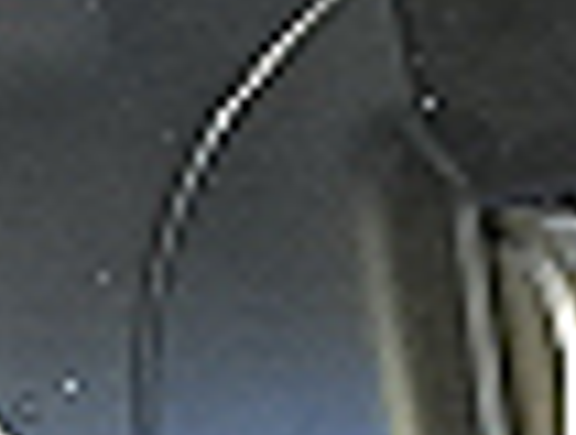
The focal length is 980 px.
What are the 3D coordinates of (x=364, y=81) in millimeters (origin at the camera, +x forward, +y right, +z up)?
(442, 35, 60)

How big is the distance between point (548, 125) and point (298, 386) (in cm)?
19.0

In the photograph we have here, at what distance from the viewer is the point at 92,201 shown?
15.91 inches

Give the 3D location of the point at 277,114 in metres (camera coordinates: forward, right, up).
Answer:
(0.430, -0.004, 0.044)

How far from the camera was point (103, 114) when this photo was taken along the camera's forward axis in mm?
413

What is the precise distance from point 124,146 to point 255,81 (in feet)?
0.206

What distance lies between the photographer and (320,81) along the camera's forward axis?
438 millimetres

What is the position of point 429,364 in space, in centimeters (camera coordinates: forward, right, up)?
(39.9, 5.9, -6.1)

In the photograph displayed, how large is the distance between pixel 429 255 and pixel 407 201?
27mm

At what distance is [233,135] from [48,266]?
95mm

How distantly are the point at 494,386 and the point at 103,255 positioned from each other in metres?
0.166

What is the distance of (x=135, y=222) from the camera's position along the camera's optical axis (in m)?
0.406

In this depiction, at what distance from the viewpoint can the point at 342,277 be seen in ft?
1.369

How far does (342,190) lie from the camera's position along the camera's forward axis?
42.7cm

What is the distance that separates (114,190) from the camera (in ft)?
1.336

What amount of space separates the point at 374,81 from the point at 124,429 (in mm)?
187

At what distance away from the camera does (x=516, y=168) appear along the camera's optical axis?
0.474m

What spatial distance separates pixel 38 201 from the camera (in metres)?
0.400
